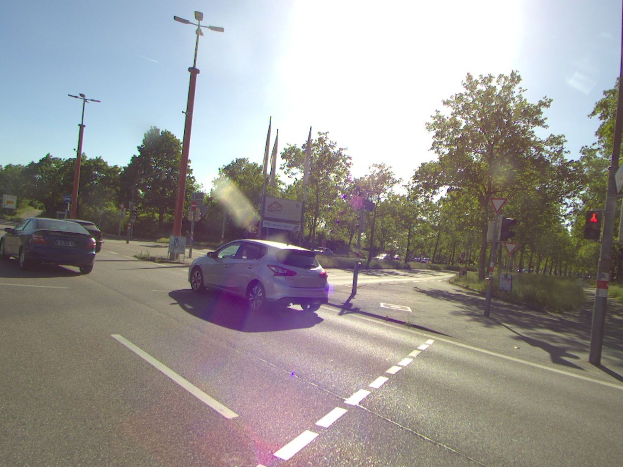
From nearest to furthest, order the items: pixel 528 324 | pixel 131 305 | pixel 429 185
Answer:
pixel 131 305
pixel 528 324
pixel 429 185

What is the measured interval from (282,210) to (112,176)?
124ft

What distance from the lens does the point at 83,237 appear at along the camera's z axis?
40.9 ft

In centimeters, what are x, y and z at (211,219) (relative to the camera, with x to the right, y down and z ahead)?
(-1539, -210, 6669)

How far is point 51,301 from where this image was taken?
25.5ft

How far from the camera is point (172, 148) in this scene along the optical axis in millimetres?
56046

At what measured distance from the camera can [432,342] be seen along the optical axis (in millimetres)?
8254

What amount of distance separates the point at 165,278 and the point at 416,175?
22.2m

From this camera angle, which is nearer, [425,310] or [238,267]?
[238,267]

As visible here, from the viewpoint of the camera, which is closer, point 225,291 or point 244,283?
point 244,283

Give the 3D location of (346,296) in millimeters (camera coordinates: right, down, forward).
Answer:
(1236, 2121, 14837)

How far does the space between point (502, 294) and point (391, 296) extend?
995 centimetres

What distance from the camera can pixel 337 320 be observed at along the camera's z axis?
9.41 metres

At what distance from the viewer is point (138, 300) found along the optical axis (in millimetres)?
9130

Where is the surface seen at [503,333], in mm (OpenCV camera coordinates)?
(4727, 2376, 10233)

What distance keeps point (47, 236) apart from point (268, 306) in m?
6.20

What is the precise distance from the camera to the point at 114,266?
16036 millimetres

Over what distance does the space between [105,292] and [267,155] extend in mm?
22401

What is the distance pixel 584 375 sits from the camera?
22.6ft

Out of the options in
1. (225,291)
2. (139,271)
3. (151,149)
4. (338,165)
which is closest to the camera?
(225,291)

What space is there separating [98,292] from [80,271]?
14.3ft

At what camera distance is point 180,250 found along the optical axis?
2355 cm

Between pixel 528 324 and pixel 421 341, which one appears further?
pixel 528 324
